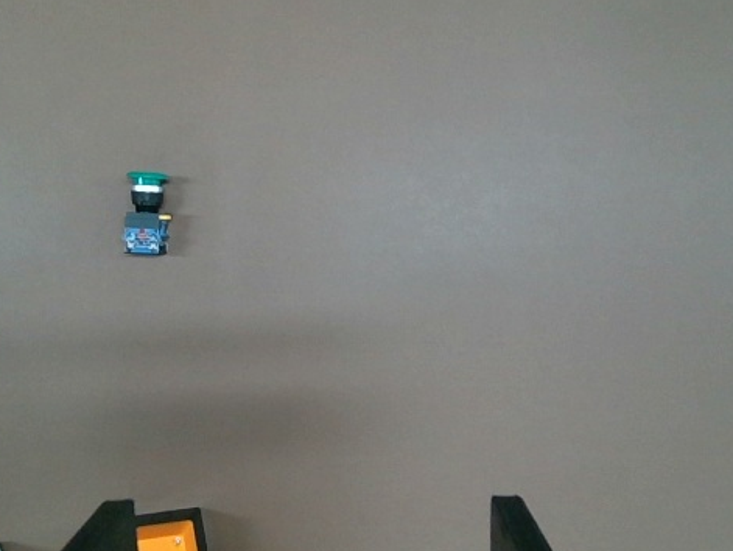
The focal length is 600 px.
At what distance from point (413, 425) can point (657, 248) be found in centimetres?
29.6

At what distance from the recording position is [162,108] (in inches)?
23.04

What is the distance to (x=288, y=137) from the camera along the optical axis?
587 mm

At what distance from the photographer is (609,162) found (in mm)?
590

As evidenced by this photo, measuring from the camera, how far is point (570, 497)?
0.601 meters

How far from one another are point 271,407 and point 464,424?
7.58 inches

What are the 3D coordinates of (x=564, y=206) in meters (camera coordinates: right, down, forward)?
(0.192, -0.067, 0.591)

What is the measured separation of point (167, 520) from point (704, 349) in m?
0.558

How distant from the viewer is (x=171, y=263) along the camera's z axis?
0.591m

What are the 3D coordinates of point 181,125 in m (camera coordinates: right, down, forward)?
(-0.181, -0.146, 0.586)

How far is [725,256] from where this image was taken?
1.947ft

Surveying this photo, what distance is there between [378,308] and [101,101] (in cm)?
33.9

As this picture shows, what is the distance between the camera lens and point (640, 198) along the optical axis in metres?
0.591

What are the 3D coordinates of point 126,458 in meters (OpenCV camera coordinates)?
(-0.242, 0.184, 0.596)

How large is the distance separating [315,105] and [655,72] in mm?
331

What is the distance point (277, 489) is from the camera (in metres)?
0.599

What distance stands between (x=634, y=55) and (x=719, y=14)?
9.0cm

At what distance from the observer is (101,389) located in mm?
594
